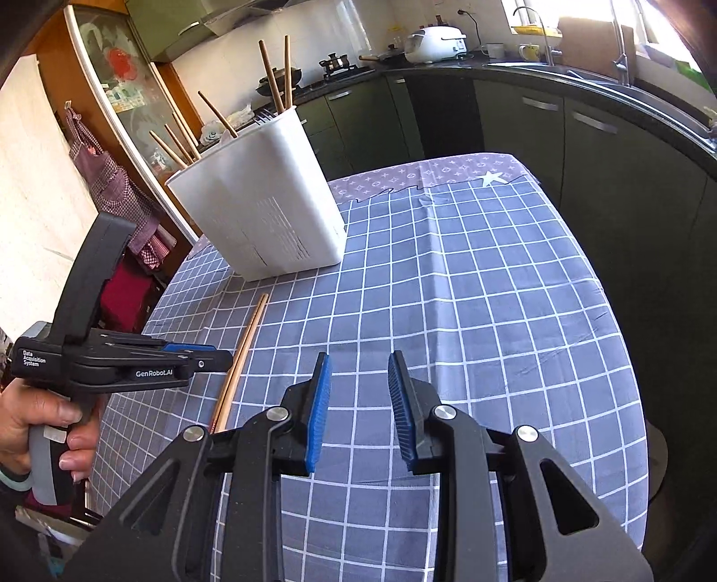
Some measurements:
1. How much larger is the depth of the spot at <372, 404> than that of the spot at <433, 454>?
108 mm
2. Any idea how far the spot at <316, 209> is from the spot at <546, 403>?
232 mm
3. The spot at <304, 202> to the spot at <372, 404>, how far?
168 mm
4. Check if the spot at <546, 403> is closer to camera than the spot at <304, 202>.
Yes
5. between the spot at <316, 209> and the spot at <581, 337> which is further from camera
The spot at <316, 209>
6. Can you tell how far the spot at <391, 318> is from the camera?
216 mm
